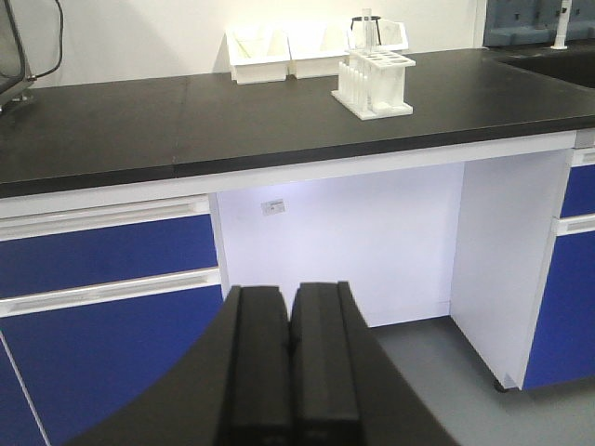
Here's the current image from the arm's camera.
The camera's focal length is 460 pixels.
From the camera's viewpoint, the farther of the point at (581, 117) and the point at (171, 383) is the point at (581, 117).
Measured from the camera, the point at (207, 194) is 755 mm away.
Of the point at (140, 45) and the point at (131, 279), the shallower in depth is the point at (131, 279).
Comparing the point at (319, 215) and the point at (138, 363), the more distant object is the point at (319, 215).
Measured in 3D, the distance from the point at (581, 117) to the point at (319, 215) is 629 mm.
